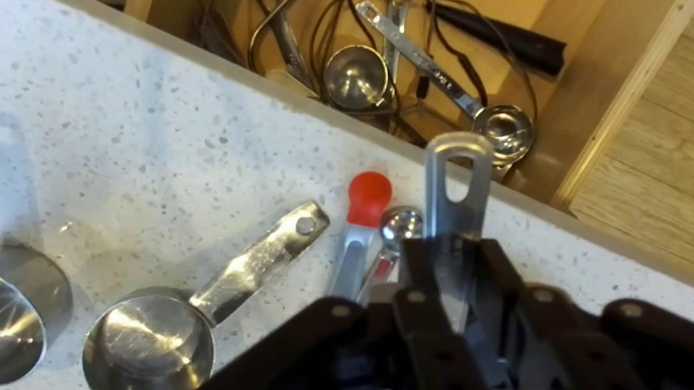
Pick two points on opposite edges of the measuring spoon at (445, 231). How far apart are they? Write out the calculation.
Real size ≈ 1.9 cm
Opposite edges: (424, 231), (481, 232)
Size in the image = sqrt((481 - 424)^2 + (232 - 231)^2) = 57 px
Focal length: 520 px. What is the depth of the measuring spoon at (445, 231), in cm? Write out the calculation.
Distance = focal length * real size / size in the image = 520 * 1.9 / 57 = 17.3 cm
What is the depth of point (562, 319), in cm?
12.1
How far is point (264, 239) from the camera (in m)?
0.238
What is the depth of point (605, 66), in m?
0.307
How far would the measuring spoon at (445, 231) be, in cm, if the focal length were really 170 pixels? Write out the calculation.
Distance = focal length * real size / size in the image = 170 * 1.9 / 57 = 5.7 cm
